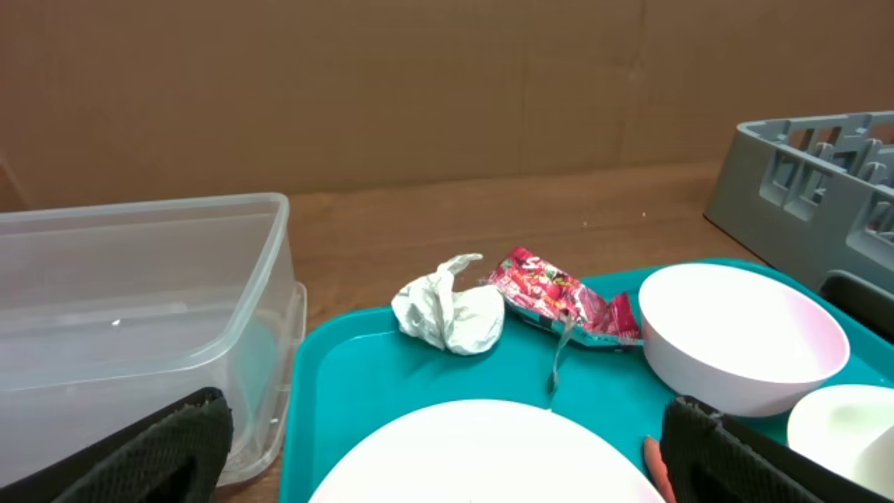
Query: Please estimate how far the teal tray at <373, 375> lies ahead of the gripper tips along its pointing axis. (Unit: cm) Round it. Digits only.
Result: 18
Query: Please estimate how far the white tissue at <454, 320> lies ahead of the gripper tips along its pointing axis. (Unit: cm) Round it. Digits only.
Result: 20
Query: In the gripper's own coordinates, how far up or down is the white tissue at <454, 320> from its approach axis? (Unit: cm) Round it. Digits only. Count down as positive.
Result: 11
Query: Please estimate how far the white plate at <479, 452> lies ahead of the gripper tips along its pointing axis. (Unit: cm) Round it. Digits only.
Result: 11
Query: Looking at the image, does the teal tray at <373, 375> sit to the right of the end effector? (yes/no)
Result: no
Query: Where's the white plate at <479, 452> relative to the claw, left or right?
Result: right
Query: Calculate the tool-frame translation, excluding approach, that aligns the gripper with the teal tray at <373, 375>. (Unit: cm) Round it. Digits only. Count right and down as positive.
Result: -5, 15
